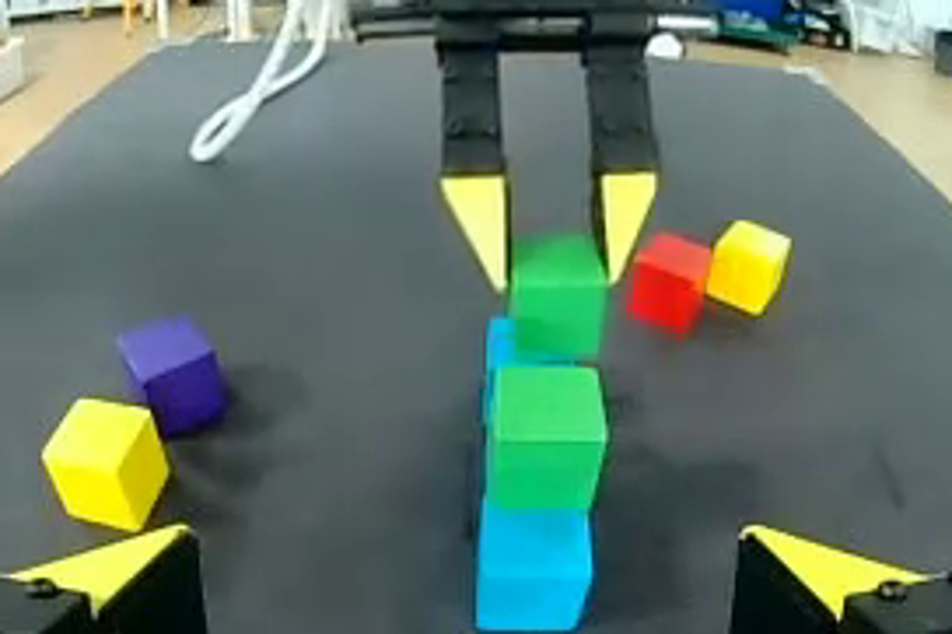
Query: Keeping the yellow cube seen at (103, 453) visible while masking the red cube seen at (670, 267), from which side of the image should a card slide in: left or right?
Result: right
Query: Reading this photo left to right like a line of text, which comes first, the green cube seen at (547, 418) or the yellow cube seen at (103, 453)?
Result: the yellow cube
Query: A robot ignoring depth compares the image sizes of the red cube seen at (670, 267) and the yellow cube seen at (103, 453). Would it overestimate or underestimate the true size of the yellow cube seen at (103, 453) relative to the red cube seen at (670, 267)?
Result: overestimate
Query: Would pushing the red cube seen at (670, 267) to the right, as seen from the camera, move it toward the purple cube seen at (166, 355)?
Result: no
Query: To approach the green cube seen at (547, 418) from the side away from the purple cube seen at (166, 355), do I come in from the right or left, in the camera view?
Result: right
